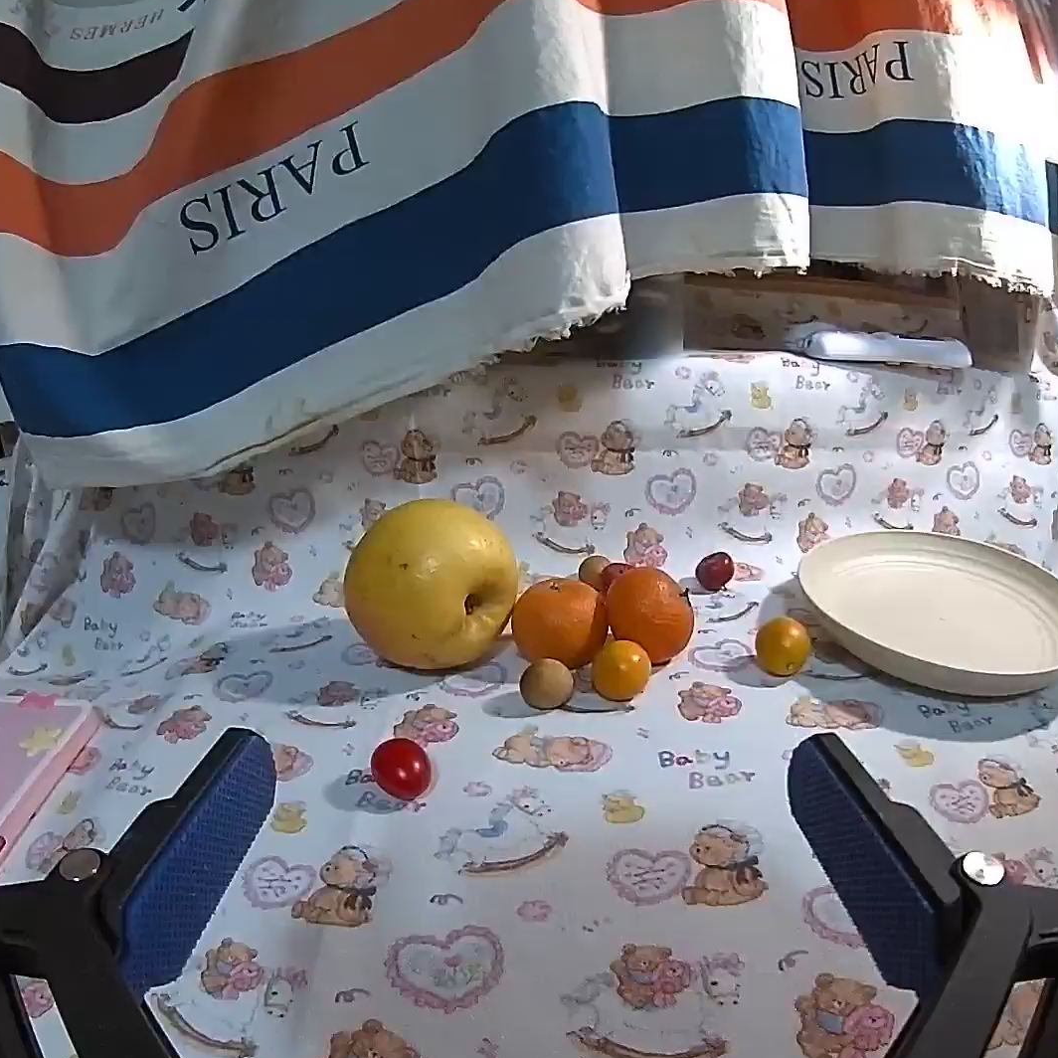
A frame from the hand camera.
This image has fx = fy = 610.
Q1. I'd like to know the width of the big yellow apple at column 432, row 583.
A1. around 8.4 centimeters

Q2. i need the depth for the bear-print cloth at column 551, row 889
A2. around 18.2 centimeters

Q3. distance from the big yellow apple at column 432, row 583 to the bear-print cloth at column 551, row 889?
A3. around 14.7 centimeters

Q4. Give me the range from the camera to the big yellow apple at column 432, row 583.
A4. around 27.8 centimeters

